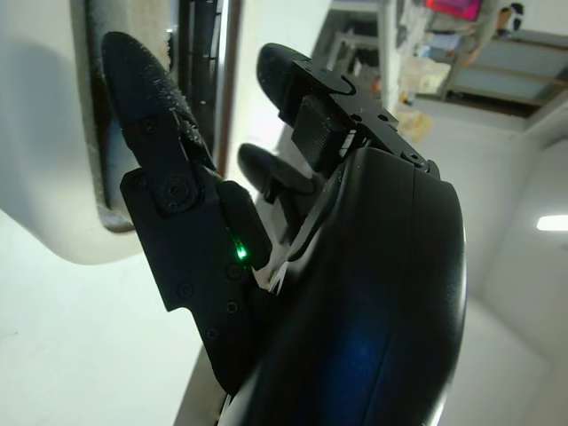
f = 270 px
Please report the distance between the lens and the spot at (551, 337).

2.465 m

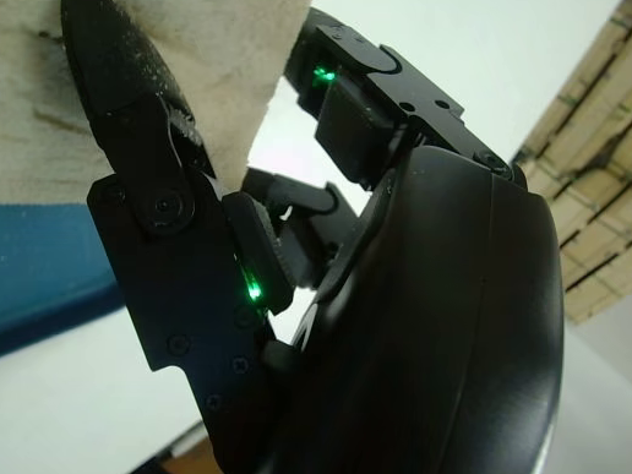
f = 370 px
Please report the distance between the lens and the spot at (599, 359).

3.587 m

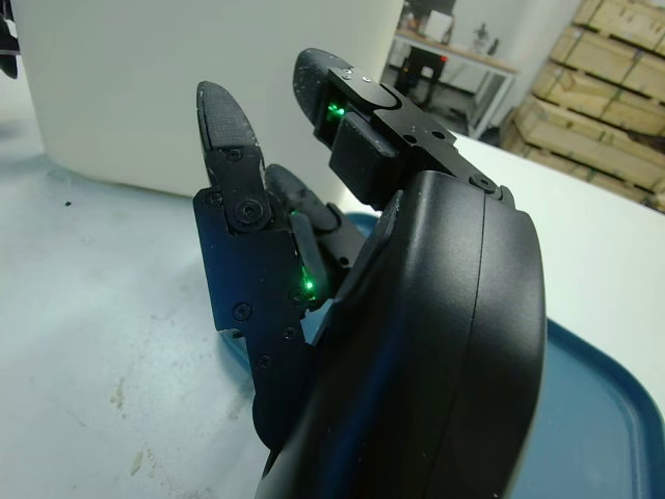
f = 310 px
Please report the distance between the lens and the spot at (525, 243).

0.071 m

